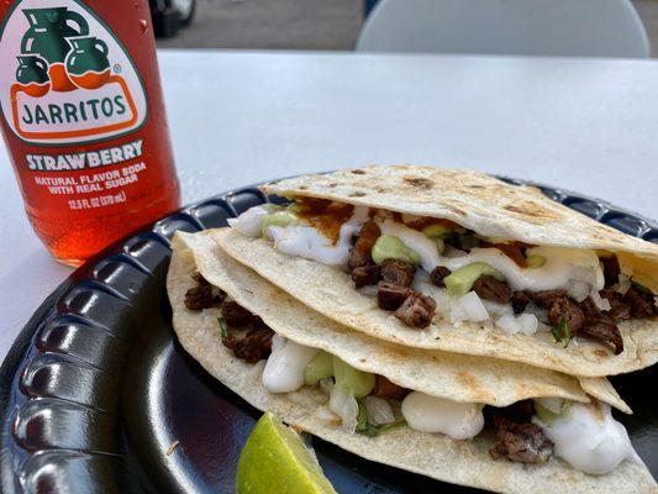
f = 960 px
For my lab report, what is the width of the diced white onion located at (345, 408)? [millimetres] No need to be exact. Write numbers in words. seven millimetres
Range to the flour tortilla located at (385, 353)? [millimetres] No need to be exact. Write numbers in words. two hundred eighty-two millimetres
What is the real-world size of the flour tortilla located at (385, 353) at its longest? [millimetres] No need to be exact. Write numbers in words. one hundred forty-one millimetres
Tell me the actual length of the diced white onion located at (345, 408). [millimetres] No need to be exact. Write numbers in words. fifteen millimetres
